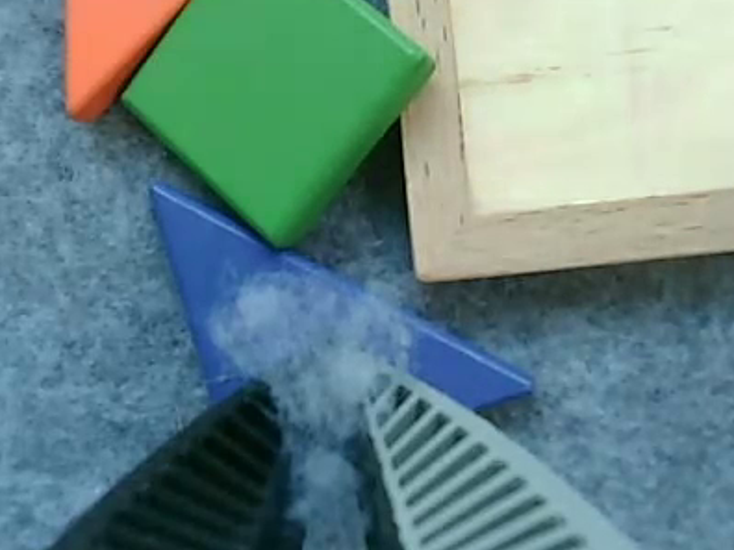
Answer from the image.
Prompt: How far back from the lens is the green square seen at column 277, row 76?
A: 11.9 cm B: 17.2 cm
Response: A

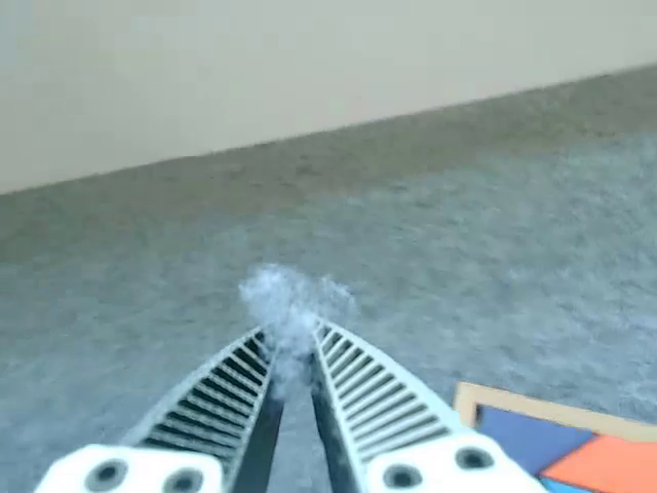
Prompt: How far back from the lens is the surface at column 156, row 267?
A: 10.0 cm B: 5.4 cm C: 18.5 cm D: 34.2 cm
Response: D

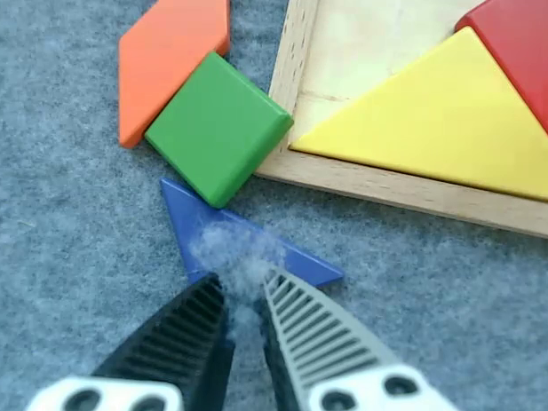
Prompt: How far back from the lens is the orange parallelogram seen at column 170, row 55?
A: 12.6 cm B: 21.8 cm
Response: A

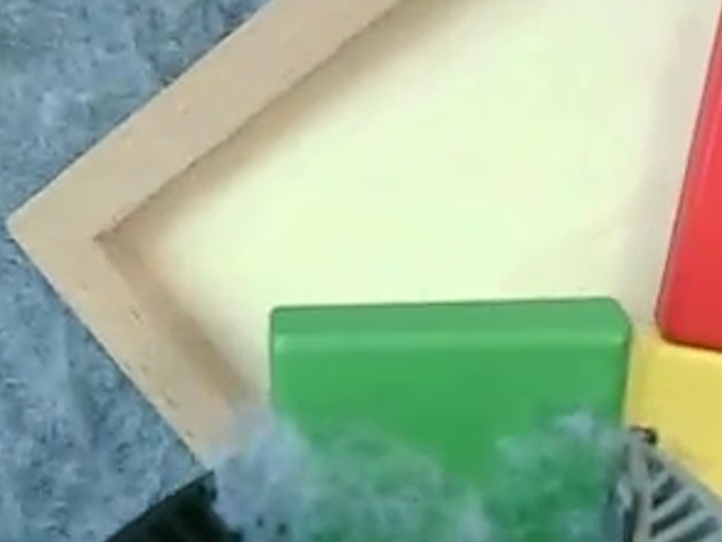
Prompt: How far back from the lens is the surface at column 299, row 296?
A: 27.0 cm B: 8.7 cm C: 15.3 cm
Response: C

